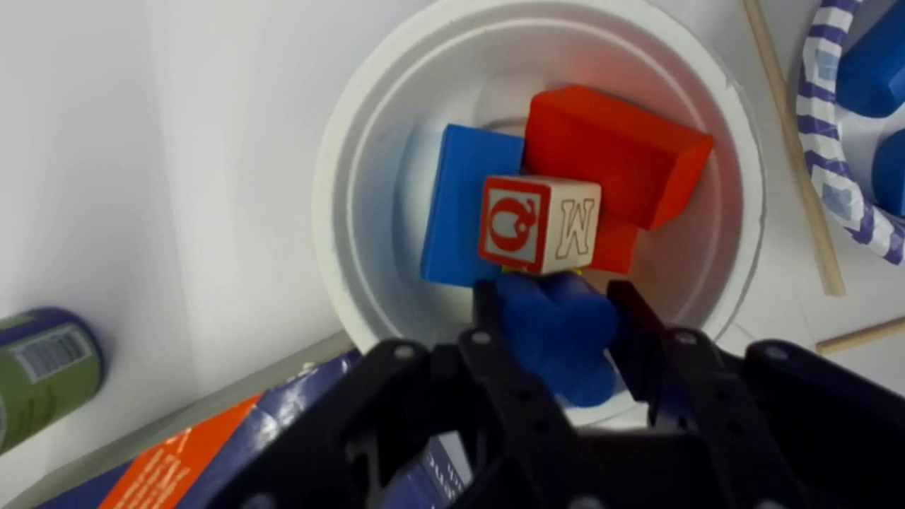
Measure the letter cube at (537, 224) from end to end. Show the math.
True size ≈ 4.3 cm
Endpoints: (481, 219), (596, 231)
Size in the image = √((596 − 481)² + (231 − 219)²) = 116 px
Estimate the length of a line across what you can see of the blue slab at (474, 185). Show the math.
True size ≈ 6.3 cm
Endpoints: (457, 286), (485, 130)
Size in the image = √((485 − 457)² + (286 − 130)²) = 158 px
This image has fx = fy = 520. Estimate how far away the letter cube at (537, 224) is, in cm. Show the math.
Distance = focal length × true size ÷ size in the image = 520 × 4.3 ÷ 116 = 19.3 cm
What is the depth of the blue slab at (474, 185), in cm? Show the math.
Distance = focal length × true size ÷ size in the image = 520 × 6.3 ÷ 158 = 20.7 cm
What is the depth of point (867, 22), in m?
0.223
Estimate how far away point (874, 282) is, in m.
0.248
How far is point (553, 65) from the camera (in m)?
0.209
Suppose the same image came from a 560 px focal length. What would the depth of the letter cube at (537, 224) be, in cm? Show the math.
Distance = focal length × true size ÷ size in the image = 560 × 4.3 ÷ 116 = 20.8 cm
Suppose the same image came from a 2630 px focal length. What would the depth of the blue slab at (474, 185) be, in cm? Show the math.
Distance = focal length × true size ÷ size in the image = 2630 × 6.3 ÷ 158 = 104.9 cm
